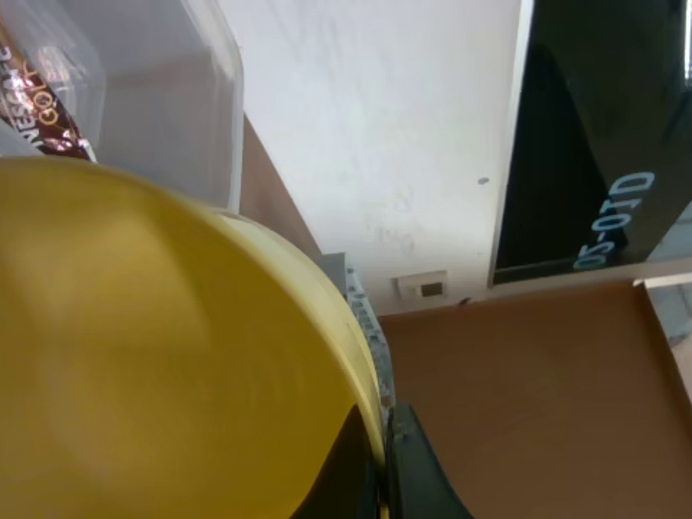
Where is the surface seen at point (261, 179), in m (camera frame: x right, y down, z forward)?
(-0.116, -0.112, 0.668)

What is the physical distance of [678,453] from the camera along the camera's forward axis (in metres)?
1.115

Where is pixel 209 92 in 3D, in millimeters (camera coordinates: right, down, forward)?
(-85, -105, 304)

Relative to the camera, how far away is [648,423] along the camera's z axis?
1150 mm

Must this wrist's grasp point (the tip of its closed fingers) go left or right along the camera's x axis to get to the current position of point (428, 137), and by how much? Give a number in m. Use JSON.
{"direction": "right", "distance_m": 0.120}

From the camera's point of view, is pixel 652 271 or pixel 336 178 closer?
pixel 336 178

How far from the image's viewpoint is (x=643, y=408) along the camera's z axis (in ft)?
3.823

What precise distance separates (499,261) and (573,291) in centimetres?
34.4

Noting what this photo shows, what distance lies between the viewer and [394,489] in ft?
0.202

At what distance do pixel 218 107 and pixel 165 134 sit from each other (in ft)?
0.121

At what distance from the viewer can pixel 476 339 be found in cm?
127.2

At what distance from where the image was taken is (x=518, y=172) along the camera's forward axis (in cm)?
86.1

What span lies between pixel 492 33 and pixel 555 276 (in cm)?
86.9

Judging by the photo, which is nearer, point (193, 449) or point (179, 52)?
point (193, 449)

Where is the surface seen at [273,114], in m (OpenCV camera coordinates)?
(-0.098, -0.197, 0.649)

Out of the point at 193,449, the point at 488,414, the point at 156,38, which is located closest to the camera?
the point at 193,449

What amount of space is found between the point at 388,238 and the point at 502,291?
1.638ft

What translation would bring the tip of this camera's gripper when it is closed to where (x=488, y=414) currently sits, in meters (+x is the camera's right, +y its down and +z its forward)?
(0.360, 0.366, 1.083)

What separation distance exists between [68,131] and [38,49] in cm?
6.6

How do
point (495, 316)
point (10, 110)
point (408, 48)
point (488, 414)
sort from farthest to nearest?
point (495, 316) > point (488, 414) > point (408, 48) > point (10, 110)

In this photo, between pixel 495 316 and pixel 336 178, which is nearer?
pixel 336 178

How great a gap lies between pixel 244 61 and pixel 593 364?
1156mm

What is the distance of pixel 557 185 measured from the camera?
917 mm

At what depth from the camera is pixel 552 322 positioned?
1.280 meters

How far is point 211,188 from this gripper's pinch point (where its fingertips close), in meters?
0.208

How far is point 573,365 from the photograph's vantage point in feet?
4.012

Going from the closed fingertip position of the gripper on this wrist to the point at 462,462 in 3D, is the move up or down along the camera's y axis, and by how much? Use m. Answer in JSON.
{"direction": "down", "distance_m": 0.467}
